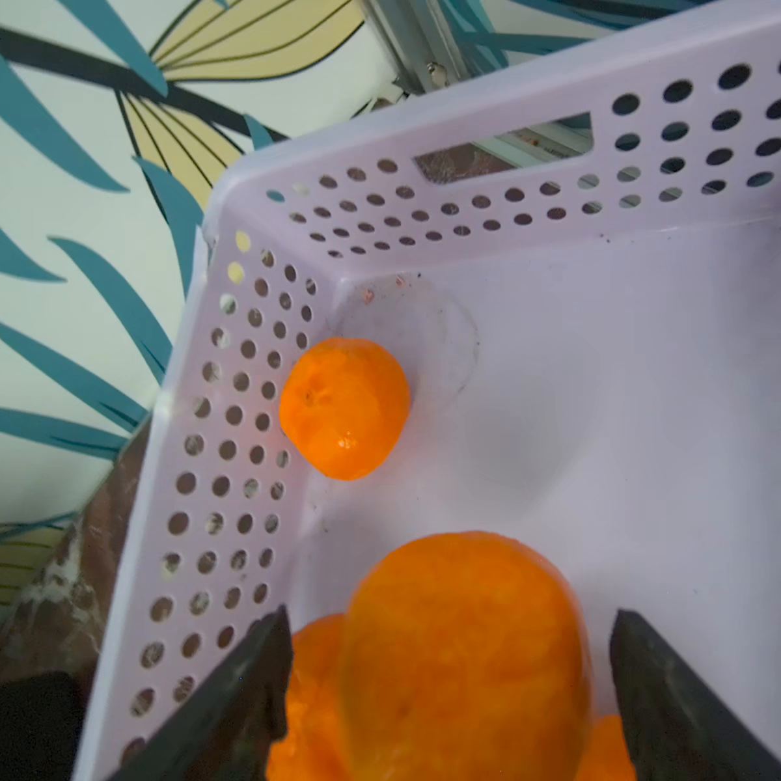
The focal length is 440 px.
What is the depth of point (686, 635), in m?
0.156
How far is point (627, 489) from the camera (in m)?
0.175
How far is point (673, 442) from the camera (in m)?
0.172
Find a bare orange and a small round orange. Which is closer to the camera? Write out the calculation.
Bare orange: at (308, 757), depth ≈ 13.9 cm
Small round orange: at (347, 392), depth ≈ 18.9 cm
Comparison: 13.9 < 18.9
Answer: bare orange
